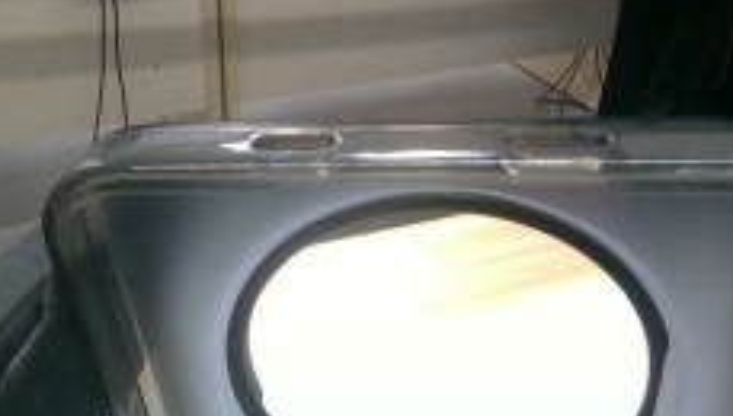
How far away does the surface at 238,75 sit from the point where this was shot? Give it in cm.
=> 146.8
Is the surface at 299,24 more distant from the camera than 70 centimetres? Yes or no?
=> Yes
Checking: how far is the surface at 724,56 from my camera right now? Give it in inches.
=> 58.1
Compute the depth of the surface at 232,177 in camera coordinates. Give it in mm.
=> 67
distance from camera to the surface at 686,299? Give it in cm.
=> 7.0
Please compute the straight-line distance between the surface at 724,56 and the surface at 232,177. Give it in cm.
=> 163.8
